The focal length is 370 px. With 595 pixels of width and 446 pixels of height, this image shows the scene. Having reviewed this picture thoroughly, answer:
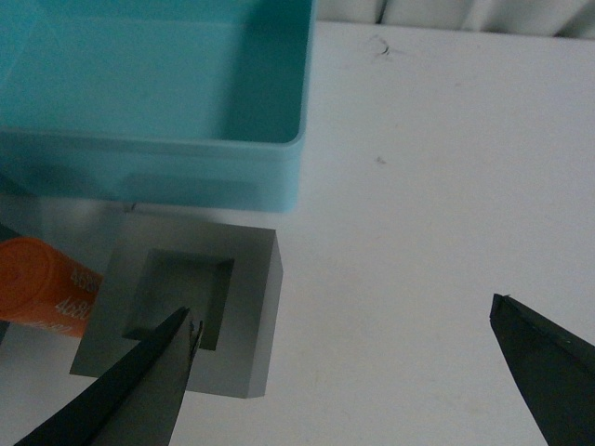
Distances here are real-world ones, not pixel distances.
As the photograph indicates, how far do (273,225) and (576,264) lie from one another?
0.795 feet

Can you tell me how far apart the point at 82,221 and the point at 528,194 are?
1.241 feet

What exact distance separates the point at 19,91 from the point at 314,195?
1.015 ft

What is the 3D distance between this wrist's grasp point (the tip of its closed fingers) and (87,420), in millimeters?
59

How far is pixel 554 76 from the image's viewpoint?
0.37 meters

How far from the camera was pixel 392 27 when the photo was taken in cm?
39.6

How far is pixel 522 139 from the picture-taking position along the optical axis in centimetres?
33.7

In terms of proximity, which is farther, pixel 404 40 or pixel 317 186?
pixel 404 40

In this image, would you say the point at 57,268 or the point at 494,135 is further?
the point at 494,135

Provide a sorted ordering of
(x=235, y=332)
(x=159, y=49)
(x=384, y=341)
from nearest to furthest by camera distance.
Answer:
1. (x=235, y=332)
2. (x=384, y=341)
3. (x=159, y=49)

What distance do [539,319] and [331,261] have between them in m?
0.21

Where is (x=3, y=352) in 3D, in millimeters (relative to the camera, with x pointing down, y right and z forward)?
(91, -214, 266)

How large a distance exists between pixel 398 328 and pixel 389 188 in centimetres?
11.8

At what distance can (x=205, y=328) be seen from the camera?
196 mm

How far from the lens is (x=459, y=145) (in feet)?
1.10

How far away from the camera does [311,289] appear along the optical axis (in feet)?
0.93

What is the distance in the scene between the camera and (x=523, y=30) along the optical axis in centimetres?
39.9

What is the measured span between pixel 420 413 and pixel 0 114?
0.44 m

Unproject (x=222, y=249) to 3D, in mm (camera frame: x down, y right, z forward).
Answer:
(12, -42, 209)

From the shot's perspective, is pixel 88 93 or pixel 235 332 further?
pixel 88 93

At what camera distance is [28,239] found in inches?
8.35

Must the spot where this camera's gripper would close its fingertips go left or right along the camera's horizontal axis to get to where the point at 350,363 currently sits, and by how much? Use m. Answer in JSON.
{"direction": "right", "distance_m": 0.029}

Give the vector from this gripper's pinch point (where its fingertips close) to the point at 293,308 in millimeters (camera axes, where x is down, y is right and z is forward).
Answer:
(38, -11, 176)

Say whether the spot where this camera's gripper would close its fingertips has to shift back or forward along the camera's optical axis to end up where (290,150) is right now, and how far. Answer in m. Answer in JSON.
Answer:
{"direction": "forward", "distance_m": 0.112}

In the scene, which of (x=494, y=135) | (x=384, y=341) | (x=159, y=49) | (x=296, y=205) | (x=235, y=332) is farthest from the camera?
(x=159, y=49)

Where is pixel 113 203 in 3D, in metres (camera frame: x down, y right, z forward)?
(-0.021, -0.156, 0.313)

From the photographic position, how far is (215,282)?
20.8cm
